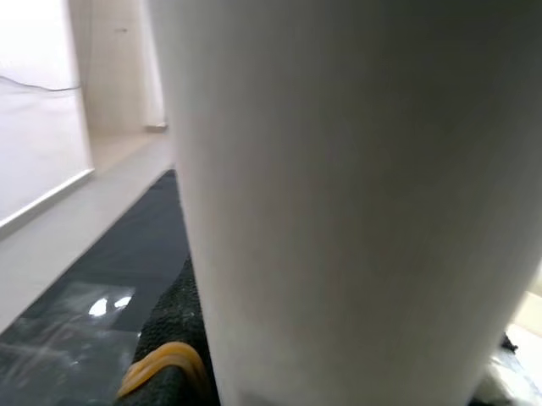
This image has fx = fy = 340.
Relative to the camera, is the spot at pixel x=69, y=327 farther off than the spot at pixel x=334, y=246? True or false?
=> true
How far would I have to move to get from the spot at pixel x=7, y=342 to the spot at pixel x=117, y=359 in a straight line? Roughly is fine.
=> 92 millimetres
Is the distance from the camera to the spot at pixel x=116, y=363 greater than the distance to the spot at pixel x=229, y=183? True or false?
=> true
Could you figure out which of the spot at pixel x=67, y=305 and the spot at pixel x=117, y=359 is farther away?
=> the spot at pixel x=67, y=305
